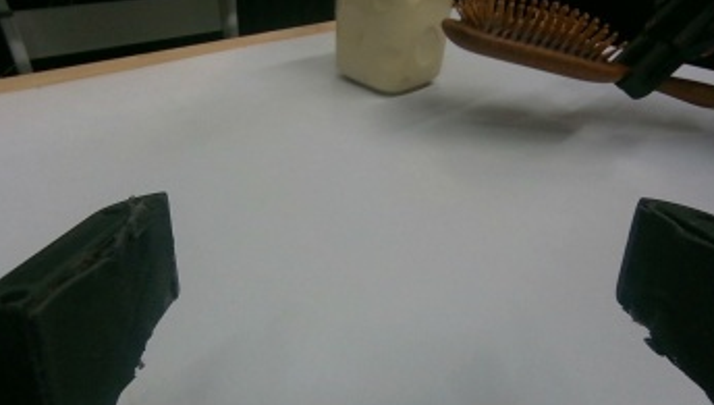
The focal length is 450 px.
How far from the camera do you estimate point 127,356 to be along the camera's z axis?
73 mm

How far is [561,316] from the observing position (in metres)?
0.208

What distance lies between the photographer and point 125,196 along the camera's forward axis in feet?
0.845

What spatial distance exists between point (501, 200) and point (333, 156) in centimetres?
11.4

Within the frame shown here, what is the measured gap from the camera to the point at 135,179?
272mm

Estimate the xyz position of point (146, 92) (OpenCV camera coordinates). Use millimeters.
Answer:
(-177, -93, 376)

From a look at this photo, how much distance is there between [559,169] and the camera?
31.8 centimetres

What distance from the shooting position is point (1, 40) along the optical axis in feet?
4.670

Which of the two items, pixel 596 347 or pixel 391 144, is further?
pixel 391 144

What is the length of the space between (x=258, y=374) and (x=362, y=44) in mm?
299

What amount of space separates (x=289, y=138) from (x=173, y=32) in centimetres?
168.5

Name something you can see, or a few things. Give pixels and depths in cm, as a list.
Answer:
- cream cup [393,13]: 35.6 cm
- hairbrush [538,34]: 32.4 cm

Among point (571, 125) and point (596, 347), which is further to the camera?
point (571, 125)

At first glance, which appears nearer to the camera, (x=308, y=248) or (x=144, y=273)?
(x=144, y=273)

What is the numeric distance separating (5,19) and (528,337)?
173.9cm

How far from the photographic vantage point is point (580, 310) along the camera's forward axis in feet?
0.693

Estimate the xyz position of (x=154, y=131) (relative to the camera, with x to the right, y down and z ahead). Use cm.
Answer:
(-14.5, -5.1, 32.2)

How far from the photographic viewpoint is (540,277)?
8.98 inches
